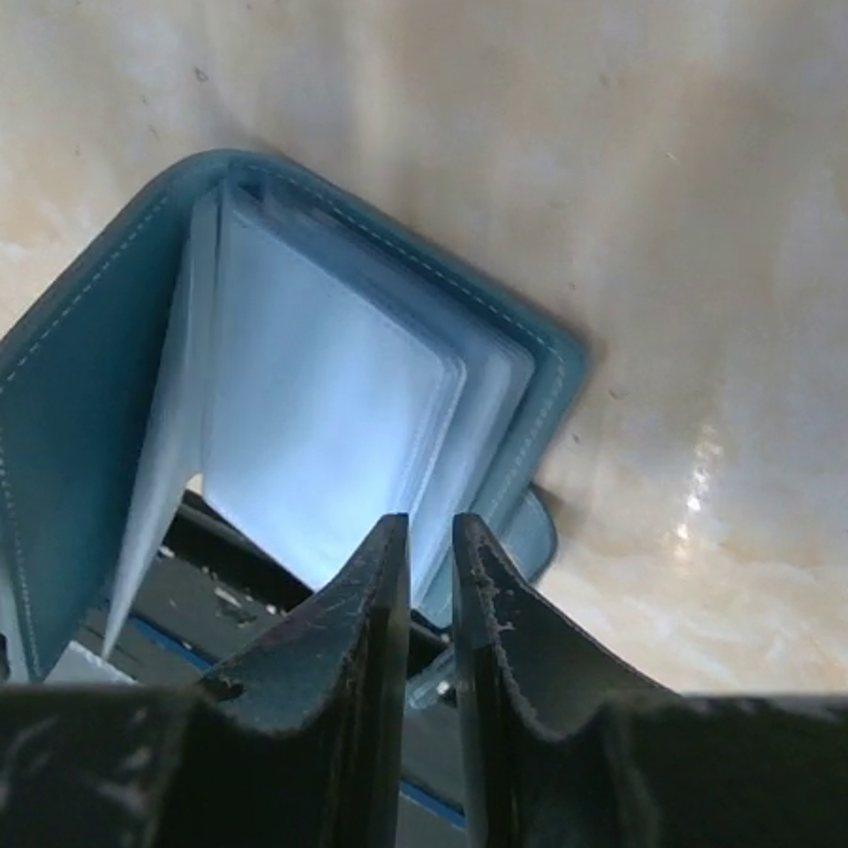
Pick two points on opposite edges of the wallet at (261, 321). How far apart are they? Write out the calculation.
True size: about 9.8 cm
Opposite edges: (239, 153), (296, 576)
Size in pixels = sqrt((296 - 239)^2 + (576 - 153)^2) = 427 px
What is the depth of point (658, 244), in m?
0.13
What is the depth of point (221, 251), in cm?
15.9
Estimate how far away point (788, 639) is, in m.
0.16
